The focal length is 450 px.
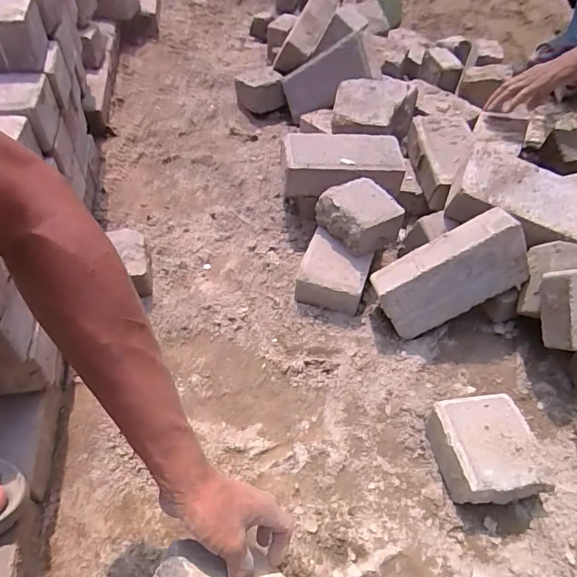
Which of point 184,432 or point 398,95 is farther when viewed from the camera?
point 398,95

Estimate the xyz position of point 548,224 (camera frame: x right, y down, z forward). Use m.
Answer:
(0.382, -0.087, 0.674)

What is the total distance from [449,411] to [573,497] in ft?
0.593

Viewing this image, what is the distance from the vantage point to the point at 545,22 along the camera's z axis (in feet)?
4.502

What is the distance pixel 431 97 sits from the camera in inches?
42.82

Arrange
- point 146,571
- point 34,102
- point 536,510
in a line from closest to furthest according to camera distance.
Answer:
point 146,571 < point 536,510 < point 34,102

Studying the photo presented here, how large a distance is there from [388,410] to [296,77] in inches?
32.06

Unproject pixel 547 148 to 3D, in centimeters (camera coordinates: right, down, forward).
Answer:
(52.4, -27.2, 95.7)

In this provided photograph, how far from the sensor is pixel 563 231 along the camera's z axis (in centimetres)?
67.1

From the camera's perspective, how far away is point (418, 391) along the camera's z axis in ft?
2.063

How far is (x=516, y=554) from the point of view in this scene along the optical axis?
1.517ft

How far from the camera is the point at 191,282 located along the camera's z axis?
0.756 m

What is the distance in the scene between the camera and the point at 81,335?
1.016 feet

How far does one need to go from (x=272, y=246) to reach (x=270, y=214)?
0.083 meters

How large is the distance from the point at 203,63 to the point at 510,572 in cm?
132.9

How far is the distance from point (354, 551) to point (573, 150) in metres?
0.861

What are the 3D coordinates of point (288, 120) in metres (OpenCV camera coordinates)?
(0.000, -0.376, 1.113)

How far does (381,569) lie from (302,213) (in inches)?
23.41

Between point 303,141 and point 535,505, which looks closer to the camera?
point 535,505

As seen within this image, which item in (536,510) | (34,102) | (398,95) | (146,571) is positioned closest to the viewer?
(146,571)

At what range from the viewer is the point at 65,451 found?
0.536 meters

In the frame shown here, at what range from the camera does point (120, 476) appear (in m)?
0.514

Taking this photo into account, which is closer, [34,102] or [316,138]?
[34,102]
